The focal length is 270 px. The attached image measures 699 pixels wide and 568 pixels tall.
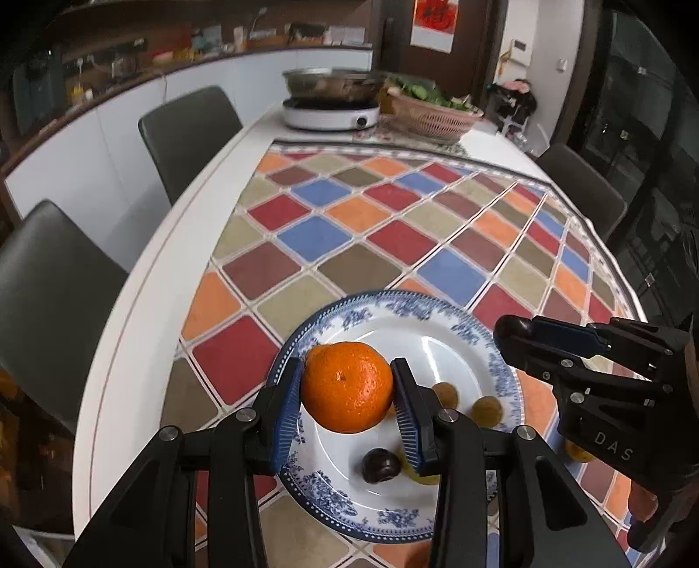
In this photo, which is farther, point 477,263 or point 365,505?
point 477,263

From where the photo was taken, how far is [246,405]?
19.4 cm

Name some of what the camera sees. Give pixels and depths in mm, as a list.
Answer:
- orange (347,387): 95 mm
- plate (437,306): 249 mm

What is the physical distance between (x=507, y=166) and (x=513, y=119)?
1.489 metres

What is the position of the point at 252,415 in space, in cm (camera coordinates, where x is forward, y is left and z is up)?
(7.4, 2.9, -3.6)

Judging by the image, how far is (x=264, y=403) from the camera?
82mm

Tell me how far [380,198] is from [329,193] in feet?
0.250

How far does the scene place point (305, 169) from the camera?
1.395 ft

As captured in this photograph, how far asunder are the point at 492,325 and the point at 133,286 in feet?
1.383

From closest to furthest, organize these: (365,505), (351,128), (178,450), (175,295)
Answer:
(178,450) < (365,505) < (175,295) < (351,128)

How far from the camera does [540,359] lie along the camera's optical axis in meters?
0.115

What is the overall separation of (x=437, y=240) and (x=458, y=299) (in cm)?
9.5

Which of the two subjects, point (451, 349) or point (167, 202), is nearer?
point (451, 349)

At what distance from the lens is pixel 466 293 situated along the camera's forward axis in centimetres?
27.8

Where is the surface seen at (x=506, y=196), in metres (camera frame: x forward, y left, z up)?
(0.434, -0.313, 0.198)

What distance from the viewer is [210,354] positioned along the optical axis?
0.718 ft

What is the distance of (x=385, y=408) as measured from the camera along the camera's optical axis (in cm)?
9.9

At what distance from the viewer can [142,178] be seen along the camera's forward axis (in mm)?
716
